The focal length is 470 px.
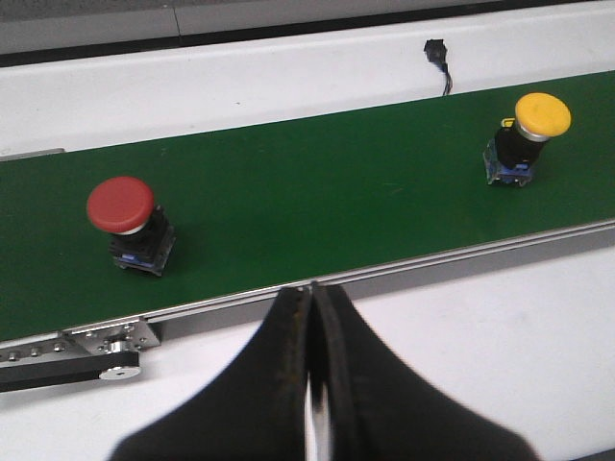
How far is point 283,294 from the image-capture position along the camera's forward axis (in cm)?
11.5

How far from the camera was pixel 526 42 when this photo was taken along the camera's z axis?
579 millimetres

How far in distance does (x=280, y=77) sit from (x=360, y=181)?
8.03 inches

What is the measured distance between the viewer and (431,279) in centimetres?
42.2

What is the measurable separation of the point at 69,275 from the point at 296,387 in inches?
12.11

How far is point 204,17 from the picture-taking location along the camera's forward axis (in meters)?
0.522

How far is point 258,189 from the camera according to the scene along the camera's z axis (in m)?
0.376

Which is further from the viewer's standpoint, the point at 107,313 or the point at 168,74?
the point at 168,74

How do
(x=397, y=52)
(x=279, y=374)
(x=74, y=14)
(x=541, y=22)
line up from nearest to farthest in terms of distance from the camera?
1. (x=279, y=374)
2. (x=74, y=14)
3. (x=397, y=52)
4. (x=541, y=22)

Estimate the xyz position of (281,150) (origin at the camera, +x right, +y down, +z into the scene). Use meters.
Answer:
(-0.023, -0.050, 0.396)

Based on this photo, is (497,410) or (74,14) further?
(74,14)

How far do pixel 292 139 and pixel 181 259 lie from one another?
0.137 metres

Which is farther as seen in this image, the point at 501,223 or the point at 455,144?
the point at 455,144

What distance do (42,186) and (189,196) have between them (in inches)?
4.42

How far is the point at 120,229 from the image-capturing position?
0.912 ft

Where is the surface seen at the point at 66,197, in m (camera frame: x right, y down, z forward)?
(-0.185, -0.009, 0.363)

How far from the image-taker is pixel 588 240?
0.450 m

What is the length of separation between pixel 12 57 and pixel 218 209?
33.7cm

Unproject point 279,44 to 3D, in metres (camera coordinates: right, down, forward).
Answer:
(-0.034, -0.193, 0.553)

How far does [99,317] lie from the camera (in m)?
0.320

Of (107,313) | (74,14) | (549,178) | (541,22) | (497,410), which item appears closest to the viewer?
(107,313)

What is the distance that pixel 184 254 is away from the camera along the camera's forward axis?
346mm

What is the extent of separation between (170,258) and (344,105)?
266mm
